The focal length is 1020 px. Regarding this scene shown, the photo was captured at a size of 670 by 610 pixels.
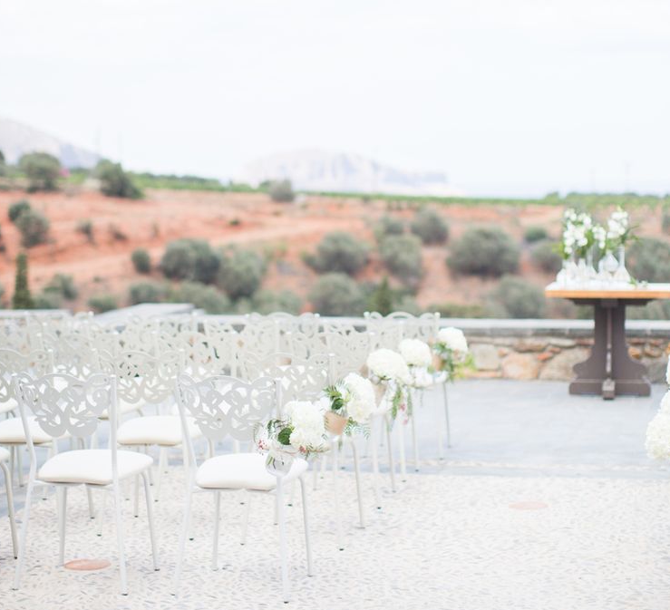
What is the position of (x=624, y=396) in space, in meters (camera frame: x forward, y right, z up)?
(7.82, 2.21, -0.70)

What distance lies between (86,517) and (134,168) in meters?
36.3

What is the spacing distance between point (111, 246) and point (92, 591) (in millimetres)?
32216

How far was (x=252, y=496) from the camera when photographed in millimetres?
5115

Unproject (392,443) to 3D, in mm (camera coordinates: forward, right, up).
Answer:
(6264, 350, -849)

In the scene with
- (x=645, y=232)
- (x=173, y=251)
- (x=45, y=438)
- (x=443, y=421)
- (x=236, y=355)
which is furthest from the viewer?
(x=173, y=251)

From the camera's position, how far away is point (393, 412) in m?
4.79

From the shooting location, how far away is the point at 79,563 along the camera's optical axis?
4096mm

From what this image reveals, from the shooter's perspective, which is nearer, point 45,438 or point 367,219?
point 45,438

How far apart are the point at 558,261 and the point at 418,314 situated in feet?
15.4

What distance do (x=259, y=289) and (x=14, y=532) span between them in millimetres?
27794

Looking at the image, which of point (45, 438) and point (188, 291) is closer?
point (45, 438)

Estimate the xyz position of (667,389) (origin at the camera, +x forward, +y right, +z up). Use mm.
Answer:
(7772, 2527, -640)

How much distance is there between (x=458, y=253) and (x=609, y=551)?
28.5 meters

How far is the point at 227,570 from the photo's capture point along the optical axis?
399 cm

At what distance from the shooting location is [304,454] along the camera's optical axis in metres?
3.65

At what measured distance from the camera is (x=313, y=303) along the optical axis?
30593mm

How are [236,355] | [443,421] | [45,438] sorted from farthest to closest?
1. [443,421]
2. [236,355]
3. [45,438]

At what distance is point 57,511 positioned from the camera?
4.63 m

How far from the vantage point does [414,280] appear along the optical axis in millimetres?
32406

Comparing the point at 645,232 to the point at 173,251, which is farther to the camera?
the point at 173,251

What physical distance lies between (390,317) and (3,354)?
8.59 feet

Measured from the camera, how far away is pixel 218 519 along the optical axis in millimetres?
4037
